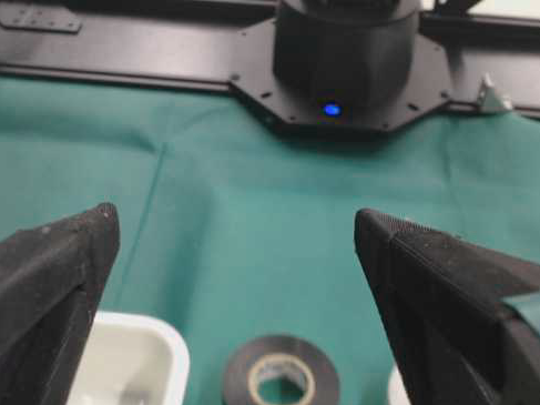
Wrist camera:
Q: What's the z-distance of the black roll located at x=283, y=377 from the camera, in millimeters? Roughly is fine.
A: 428 millimetres.
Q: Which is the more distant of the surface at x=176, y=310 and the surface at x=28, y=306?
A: The surface at x=176, y=310.
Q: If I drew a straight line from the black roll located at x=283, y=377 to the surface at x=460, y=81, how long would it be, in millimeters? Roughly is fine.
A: 390 millimetres.
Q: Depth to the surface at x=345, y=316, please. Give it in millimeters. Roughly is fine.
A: 469 millimetres.
